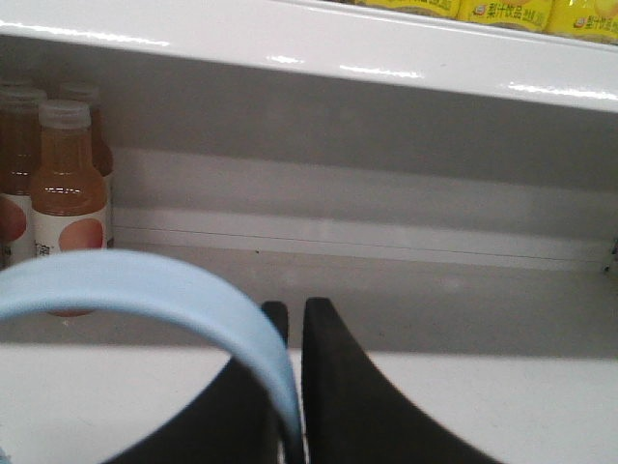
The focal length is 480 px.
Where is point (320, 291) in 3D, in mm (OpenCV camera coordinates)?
(26, 95, 551)

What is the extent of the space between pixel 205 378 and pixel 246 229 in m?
0.23

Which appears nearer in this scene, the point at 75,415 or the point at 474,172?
the point at 75,415

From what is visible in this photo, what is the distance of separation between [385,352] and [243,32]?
350 mm

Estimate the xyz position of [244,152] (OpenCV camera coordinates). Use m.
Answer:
(-0.062, -0.067, 0.559)

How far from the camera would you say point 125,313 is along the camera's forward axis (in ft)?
1.43

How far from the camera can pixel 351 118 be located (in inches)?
22.01

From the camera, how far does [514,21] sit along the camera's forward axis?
312 mm

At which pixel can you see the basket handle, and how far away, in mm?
[146, 291], 84 mm

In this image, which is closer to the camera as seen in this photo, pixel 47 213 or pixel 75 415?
pixel 75 415

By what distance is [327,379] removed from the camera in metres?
0.08

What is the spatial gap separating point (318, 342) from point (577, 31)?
0.32 meters

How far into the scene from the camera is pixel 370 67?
0.23 meters

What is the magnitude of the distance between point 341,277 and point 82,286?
0.52 m

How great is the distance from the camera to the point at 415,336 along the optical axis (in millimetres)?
501

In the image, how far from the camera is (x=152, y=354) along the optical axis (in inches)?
16.57

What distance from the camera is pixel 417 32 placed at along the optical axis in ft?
0.76

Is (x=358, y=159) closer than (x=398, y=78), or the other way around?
(x=398, y=78)
